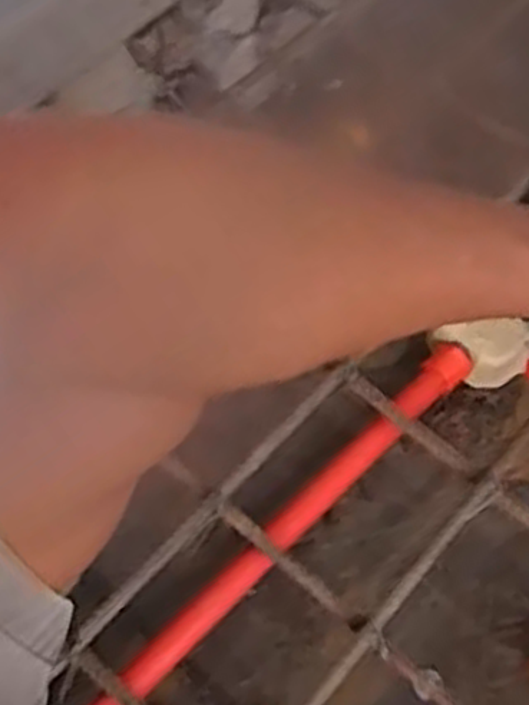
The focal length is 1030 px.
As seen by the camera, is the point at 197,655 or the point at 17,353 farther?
the point at 197,655

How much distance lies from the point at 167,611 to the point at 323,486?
0.15 metres

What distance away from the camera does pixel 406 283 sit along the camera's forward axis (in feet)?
1.27

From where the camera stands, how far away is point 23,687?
1.569 feet

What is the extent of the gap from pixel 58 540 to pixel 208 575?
407 mm

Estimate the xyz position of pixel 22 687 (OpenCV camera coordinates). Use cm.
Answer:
(-10.9, 15.2, 47.8)

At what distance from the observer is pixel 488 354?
881 mm

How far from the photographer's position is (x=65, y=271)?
31.3 cm

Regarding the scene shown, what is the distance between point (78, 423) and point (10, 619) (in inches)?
4.57

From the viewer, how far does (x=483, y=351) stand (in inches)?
34.69

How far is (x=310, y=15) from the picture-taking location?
109.1 cm

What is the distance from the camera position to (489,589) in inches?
32.04

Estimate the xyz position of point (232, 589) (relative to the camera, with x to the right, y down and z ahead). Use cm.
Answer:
(-2.3, 17.8, 78.0)

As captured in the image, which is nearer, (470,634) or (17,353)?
(17,353)

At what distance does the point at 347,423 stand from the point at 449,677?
0.24 metres

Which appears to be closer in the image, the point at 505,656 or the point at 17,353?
the point at 17,353

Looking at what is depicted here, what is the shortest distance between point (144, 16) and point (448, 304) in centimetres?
57.5

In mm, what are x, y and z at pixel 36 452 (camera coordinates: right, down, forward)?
(-80, 35, 370)

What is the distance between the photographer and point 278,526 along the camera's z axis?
0.81 meters

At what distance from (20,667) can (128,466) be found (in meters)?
0.13

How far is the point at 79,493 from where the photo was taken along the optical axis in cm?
40.3
